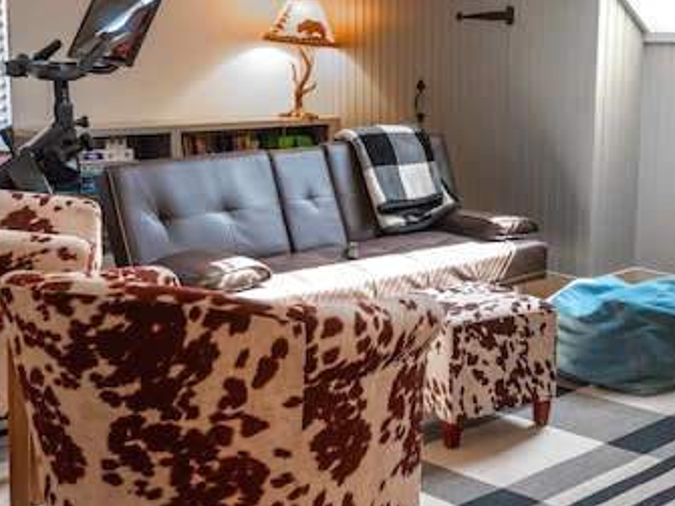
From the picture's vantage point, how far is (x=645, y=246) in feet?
18.9

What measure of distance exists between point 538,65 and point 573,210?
0.74 m

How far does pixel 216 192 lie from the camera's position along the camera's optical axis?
4.69m

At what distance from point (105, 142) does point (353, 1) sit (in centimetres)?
171

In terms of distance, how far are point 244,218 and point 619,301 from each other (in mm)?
1530

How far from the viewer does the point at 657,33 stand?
557cm

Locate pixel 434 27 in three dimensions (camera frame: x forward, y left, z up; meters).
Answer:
(6.18, -0.52, 1.21)

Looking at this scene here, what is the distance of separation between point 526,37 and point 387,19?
988 millimetres

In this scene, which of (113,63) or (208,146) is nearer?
(113,63)

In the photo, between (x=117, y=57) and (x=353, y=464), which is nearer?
(x=353, y=464)

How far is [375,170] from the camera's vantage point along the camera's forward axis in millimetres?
5196

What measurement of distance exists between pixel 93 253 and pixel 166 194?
1005 mm

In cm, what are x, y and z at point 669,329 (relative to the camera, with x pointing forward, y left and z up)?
(432, -125, -29)

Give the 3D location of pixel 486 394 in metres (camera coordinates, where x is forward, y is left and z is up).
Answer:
(3.70, -0.48, -0.45)

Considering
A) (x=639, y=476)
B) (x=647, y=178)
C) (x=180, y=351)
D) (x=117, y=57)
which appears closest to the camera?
(x=180, y=351)

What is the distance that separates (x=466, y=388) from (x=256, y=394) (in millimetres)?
1572

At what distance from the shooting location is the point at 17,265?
10.9 feet

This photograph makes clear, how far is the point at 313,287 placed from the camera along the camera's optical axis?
4.27 m

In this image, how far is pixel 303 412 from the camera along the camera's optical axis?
2254 millimetres

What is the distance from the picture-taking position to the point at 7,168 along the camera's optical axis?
173 inches

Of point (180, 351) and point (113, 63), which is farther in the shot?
point (113, 63)

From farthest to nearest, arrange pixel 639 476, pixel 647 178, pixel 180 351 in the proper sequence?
1. pixel 647 178
2. pixel 639 476
3. pixel 180 351

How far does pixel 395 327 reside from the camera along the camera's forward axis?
7.72 feet
